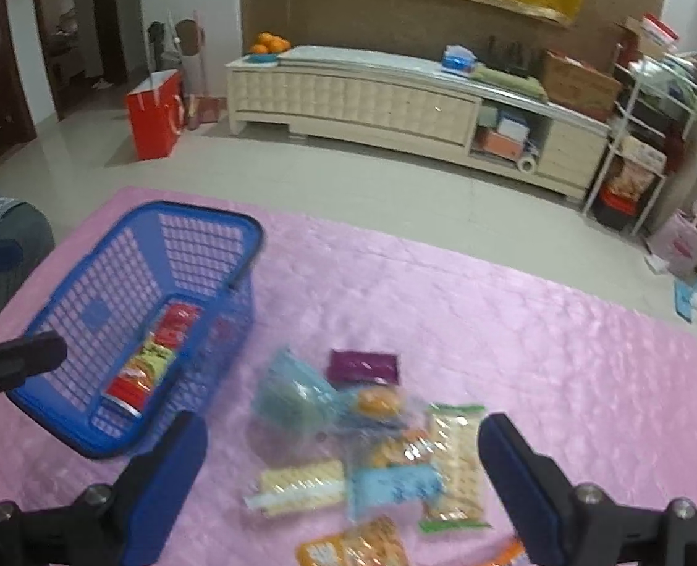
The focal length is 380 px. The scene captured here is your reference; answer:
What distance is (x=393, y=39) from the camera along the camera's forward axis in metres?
1.550

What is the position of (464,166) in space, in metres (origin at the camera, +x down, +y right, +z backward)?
(-0.536, 0.530, -1.620)

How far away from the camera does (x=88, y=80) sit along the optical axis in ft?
9.194

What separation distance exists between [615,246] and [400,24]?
55.46 inches

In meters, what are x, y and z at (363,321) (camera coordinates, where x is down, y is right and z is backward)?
(0.045, 0.017, -0.448)

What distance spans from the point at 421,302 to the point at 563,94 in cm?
139.2

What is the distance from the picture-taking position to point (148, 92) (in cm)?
133.2

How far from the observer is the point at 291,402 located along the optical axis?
12.41 inches

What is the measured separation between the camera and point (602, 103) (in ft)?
3.932

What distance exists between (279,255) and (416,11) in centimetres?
158.6

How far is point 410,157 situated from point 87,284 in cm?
153.5

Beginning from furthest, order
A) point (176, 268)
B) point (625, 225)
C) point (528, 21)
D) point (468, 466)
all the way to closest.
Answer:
point (625, 225)
point (528, 21)
point (176, 268)
point (468, 466)

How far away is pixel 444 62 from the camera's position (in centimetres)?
135.2

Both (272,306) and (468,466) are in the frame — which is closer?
(468,466)

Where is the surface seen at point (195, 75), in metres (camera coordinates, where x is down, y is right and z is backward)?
(-1.220, -0.871, -1.826)

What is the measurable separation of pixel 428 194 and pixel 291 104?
0.749m

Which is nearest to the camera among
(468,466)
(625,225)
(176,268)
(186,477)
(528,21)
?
(186,477)

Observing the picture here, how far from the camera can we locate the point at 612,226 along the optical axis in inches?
56.05

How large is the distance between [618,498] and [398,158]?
1.545m

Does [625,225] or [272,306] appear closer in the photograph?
[272,306]

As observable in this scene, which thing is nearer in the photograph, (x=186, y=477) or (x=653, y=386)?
(x=186, y=477)

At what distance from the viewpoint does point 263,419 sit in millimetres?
324

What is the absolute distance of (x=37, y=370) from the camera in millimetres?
107
